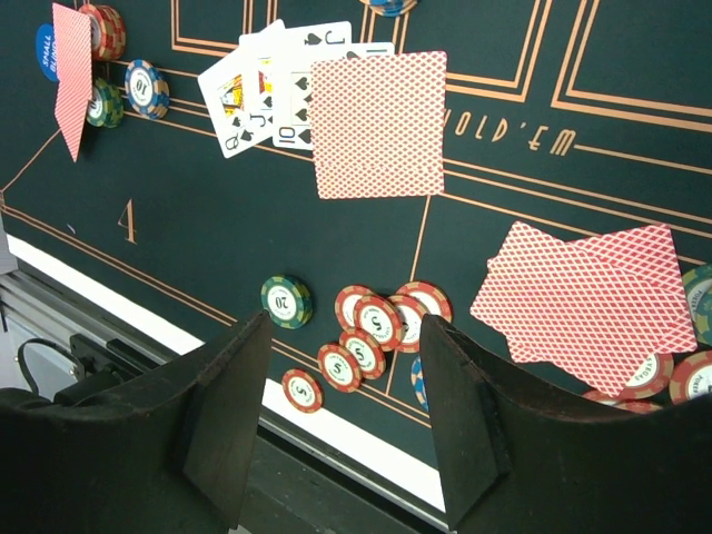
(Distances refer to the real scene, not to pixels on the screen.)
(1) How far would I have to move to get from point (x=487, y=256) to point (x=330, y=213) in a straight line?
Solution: 107 mm
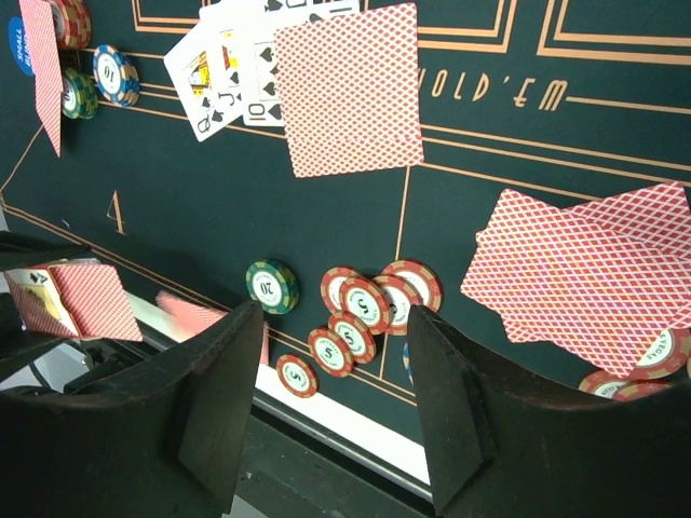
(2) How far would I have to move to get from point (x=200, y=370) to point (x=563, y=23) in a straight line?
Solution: 188 mm
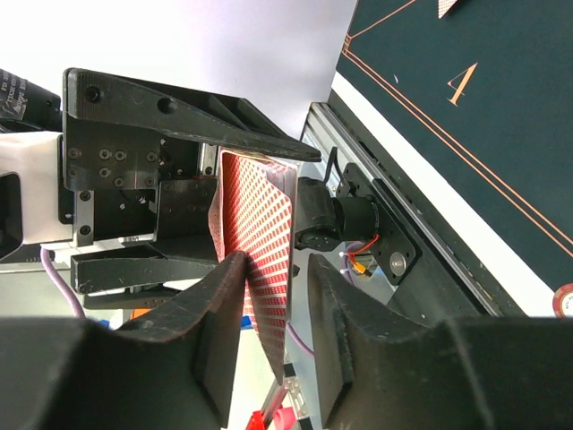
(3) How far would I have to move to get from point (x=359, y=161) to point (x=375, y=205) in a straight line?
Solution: 91 mm
